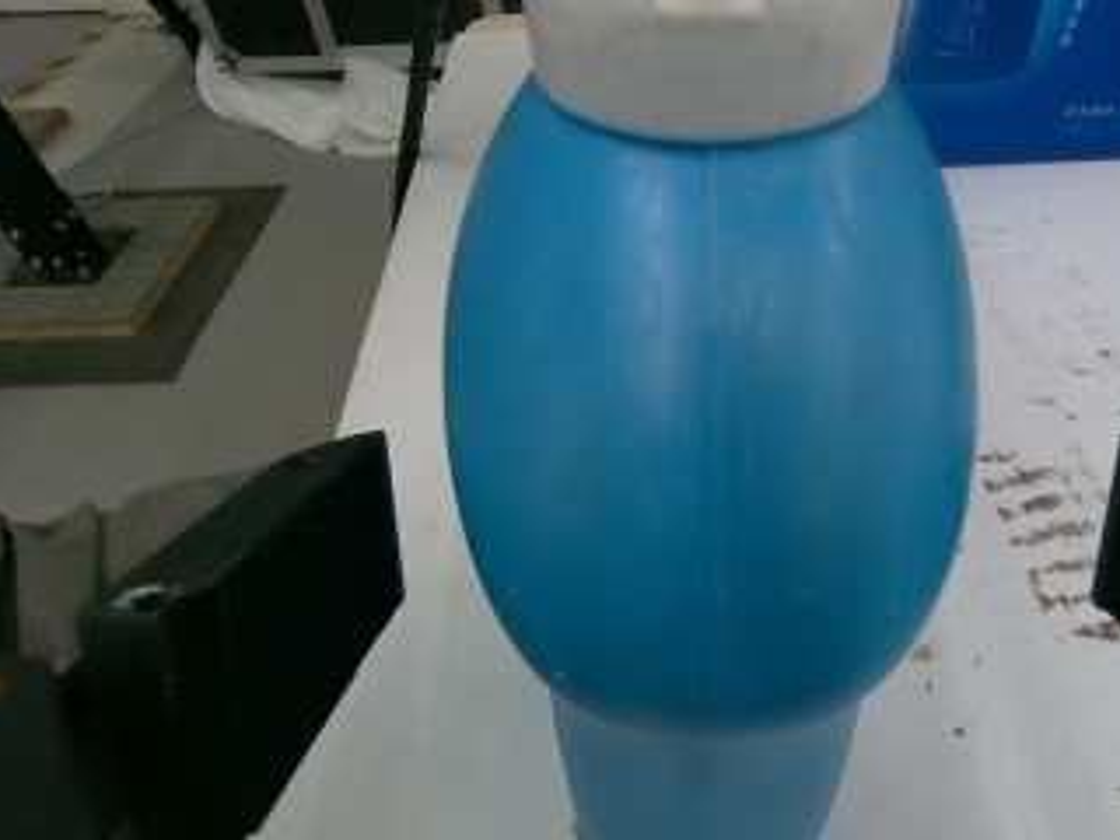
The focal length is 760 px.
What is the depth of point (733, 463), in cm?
6.5
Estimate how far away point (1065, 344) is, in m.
0.30
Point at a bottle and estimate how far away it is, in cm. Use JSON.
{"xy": [708, 330], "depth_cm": 6.2}
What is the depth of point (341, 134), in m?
1.71
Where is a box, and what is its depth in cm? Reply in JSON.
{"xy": [1044, 78], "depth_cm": 36.0}
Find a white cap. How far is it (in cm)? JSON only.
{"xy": [708, 71], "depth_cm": 5.5}
